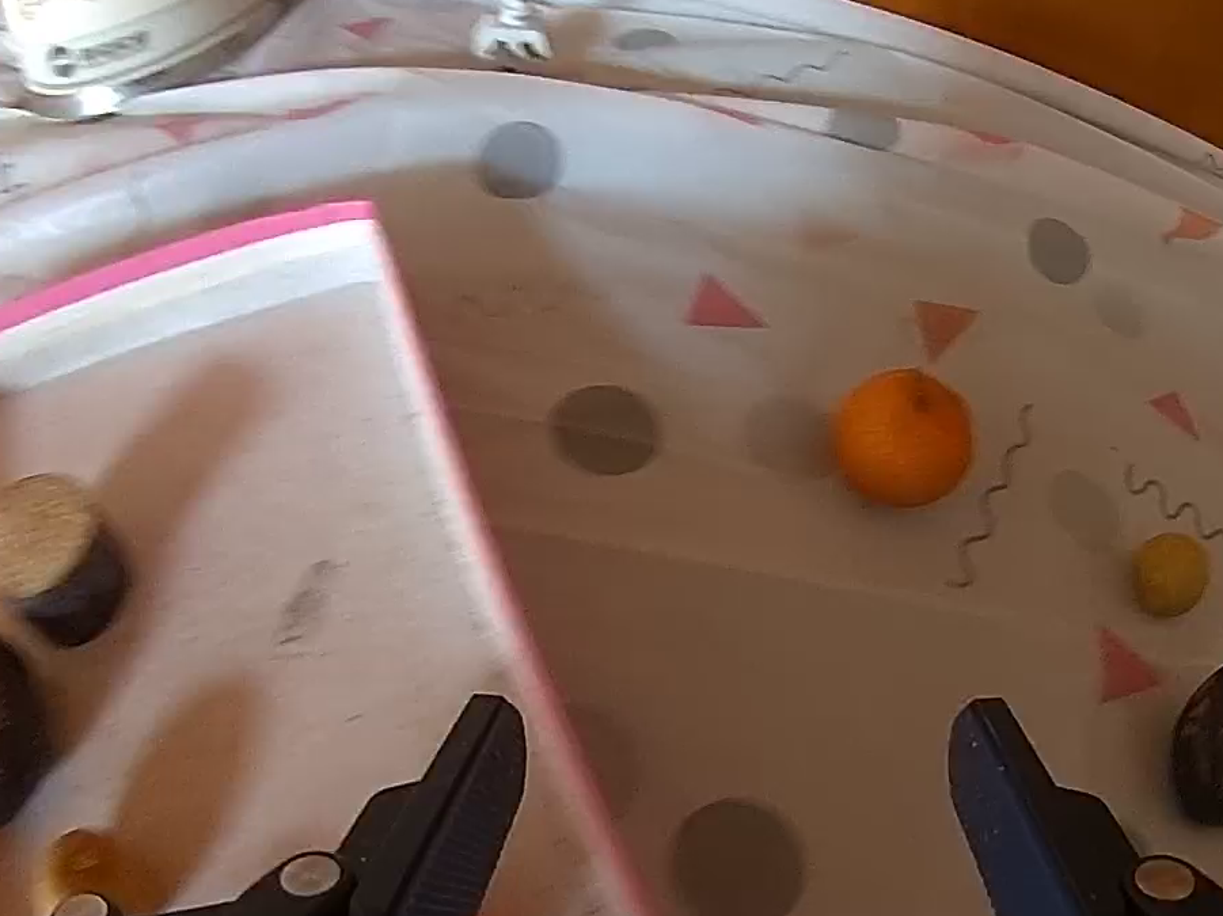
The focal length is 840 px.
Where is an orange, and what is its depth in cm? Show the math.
Position in the image: (903, 441)
Opposite edges: (834, 443), (971, 432)
Size in the image = √((971 - 834)² + (443 - 432)²) = 137 px
True size ≈ 3.8 cm
Depth = focal length × true size / size in the image = 840 × 3.8 / 137 = 23.3 cm
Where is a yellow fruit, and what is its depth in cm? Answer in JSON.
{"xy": [1166, 563], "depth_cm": 23.2}
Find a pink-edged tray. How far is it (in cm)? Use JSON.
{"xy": [239, 392], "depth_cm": 20.4}
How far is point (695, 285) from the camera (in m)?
0.266
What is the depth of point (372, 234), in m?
0.215
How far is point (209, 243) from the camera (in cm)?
20.3
